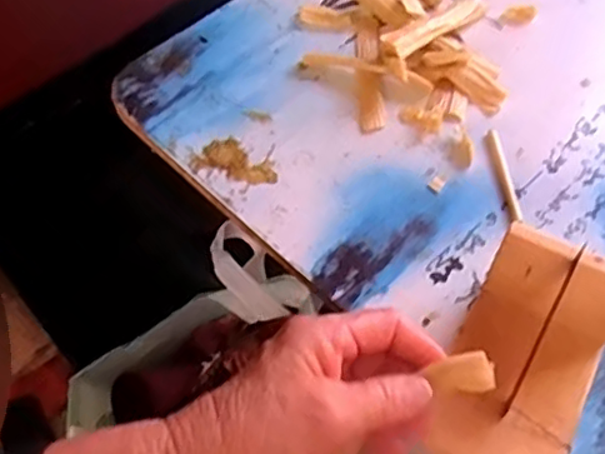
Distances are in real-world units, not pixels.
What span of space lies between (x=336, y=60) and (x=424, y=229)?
15.2 centimetres

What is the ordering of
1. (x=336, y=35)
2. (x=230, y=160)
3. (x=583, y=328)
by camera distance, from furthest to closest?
(x=336, y=35)
(x=230, y=160)
(x=583, y=328)

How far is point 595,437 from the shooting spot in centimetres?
37.9

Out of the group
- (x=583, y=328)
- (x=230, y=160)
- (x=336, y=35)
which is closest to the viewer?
(x=583, y=328)

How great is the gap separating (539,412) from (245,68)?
307 mm

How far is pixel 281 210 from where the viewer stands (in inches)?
17.92

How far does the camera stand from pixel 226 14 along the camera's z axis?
551 mm

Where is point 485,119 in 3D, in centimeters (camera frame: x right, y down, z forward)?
(12.8, -7.5, 49.4)

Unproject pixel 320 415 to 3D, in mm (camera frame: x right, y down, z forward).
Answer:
(8, 78, 296)

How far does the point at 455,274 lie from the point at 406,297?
3.5cm

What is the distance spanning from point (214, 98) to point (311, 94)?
2.71 inches

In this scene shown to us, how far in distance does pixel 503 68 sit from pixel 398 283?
196 millimetres

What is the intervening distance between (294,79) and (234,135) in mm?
67

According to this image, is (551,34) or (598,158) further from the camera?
(551,34)

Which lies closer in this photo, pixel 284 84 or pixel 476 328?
pixel 476 328

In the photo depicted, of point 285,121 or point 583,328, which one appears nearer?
point 583,328

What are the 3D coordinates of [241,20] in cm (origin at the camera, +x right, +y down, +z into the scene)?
(-4.6, -15.8, 54.6)

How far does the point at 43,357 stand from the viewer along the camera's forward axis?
0.828 meters

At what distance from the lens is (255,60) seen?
0.525 metres

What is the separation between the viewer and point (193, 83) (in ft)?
1.679

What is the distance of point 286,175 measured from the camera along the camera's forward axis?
0.470m

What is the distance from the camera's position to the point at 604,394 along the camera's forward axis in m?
0.391

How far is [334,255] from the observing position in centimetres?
43.8
